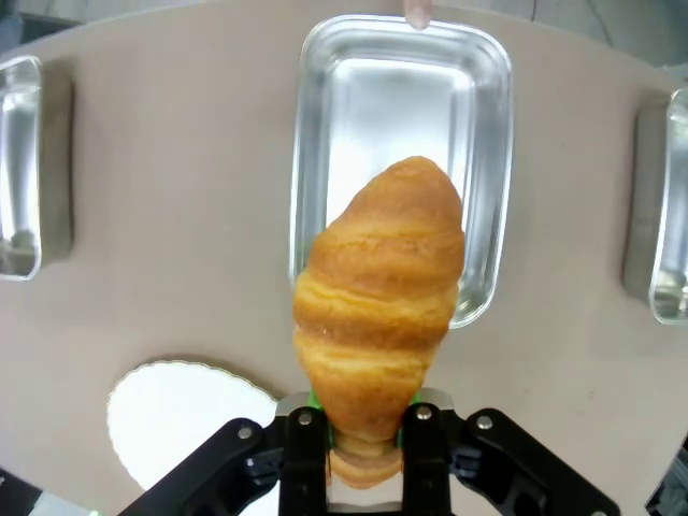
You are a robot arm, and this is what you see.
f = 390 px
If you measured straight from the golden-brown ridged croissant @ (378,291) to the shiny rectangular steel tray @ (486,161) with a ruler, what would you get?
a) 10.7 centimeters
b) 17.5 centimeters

b) 17.5 centimeters

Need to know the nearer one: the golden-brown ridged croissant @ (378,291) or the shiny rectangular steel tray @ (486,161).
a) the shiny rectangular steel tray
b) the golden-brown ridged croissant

b) the golden-brown ridged croissant

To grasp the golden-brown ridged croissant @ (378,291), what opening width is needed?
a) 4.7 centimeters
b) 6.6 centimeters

a) 4.7 centimeters

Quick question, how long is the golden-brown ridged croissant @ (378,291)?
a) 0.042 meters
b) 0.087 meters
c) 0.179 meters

b) 0.087 meters

